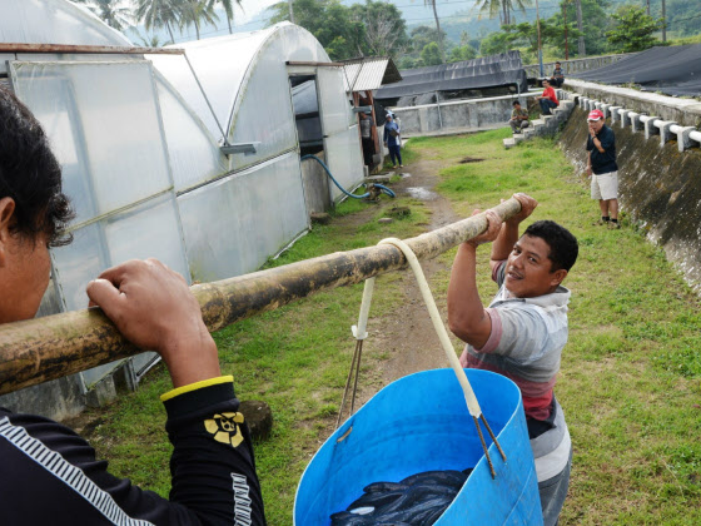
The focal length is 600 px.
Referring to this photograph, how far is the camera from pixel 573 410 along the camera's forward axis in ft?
14.9

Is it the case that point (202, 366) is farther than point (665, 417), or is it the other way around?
point (665, 417)

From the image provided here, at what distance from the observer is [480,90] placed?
87.9 feet

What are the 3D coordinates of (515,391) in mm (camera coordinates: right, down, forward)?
(556, 433, 2025)

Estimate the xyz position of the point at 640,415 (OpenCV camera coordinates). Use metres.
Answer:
(2.12, 1.11, 4.38)

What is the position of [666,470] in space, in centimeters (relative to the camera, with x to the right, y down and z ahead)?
(200, 131, 377)

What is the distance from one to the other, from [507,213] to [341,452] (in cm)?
122

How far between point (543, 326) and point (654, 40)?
40.2 meters

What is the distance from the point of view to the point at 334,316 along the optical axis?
7.11 m

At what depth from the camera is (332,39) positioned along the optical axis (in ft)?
136

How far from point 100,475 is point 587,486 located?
3533mm

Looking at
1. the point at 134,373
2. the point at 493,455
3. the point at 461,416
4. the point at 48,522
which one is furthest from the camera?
the point at 134,373

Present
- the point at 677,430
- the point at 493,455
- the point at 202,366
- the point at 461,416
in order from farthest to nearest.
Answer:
the point at 677,430 → the point at 461,416 → the point at 493,455 → the point at 202,366

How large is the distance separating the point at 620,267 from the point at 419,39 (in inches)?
2843

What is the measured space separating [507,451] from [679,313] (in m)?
4.98

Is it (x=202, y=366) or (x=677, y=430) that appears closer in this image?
(x=202, y=366)

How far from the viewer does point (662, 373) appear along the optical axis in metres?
4.88

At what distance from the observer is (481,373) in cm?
223

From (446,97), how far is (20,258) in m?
27.8

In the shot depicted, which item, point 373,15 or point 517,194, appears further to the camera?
point 373,15

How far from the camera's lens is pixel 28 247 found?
40.0 inches

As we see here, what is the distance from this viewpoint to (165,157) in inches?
253

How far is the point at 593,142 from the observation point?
893 cm
